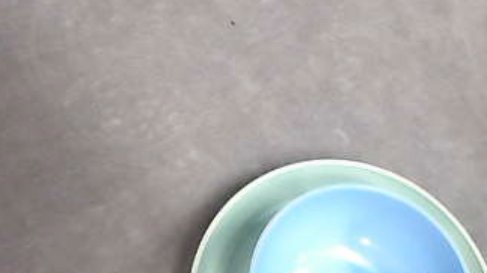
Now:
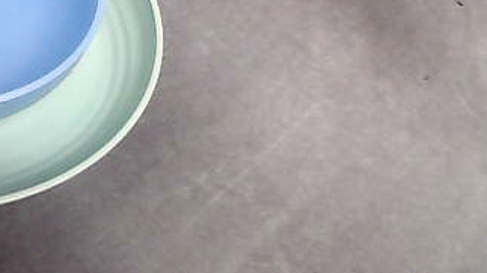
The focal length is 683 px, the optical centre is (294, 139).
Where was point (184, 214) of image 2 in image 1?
out of view
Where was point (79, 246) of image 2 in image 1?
out of view
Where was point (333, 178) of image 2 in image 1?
out of view
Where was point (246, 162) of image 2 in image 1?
out of view
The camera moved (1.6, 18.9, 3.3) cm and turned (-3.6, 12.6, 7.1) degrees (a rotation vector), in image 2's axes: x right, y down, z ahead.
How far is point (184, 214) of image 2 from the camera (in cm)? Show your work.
Match in image 1: out of view, so can't triangulate
Depth: about 34.5 cm
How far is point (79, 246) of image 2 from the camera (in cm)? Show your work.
Match in image 1: out of view, so can't triangulate
Depth: about 31.9 cm
